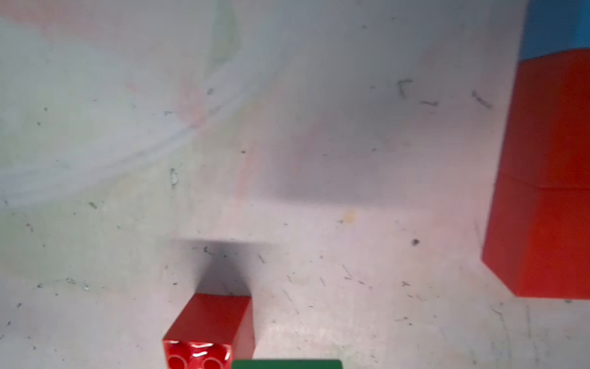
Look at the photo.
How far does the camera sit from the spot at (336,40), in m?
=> 0.146
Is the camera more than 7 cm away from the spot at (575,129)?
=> Yes
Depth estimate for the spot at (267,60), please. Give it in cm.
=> 15.0
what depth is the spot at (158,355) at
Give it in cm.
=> 18.4
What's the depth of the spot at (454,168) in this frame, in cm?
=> 15.0
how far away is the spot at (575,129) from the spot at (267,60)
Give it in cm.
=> 11.3
